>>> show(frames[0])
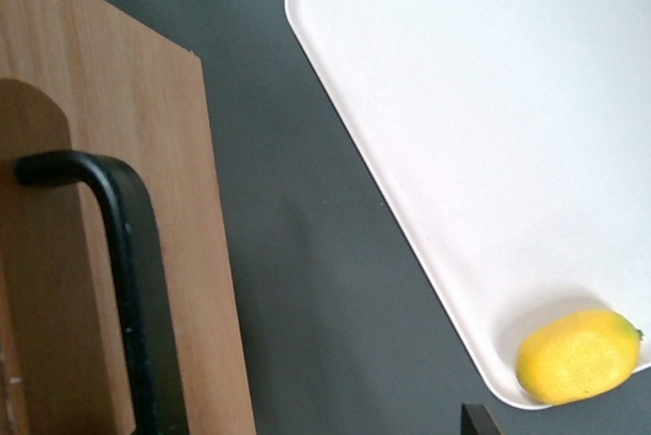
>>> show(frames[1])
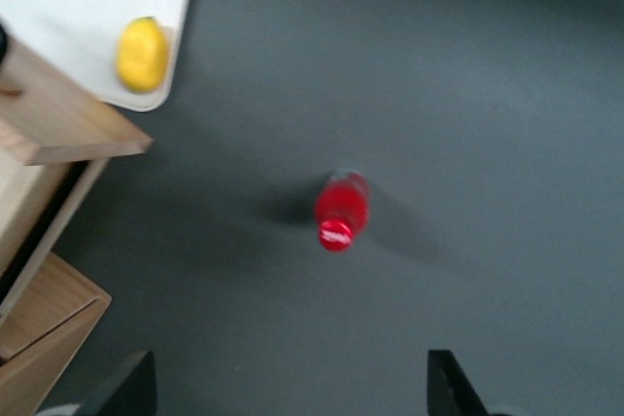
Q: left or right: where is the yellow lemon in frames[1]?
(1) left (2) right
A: 1
